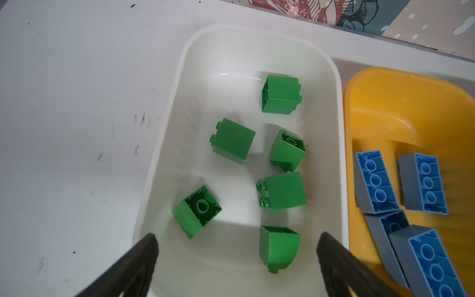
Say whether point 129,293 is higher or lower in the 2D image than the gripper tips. lower
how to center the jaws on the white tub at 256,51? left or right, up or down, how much right: 0.027 m, up: 0.091 m
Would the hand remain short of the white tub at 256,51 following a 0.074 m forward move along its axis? yes
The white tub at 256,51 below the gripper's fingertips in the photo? no
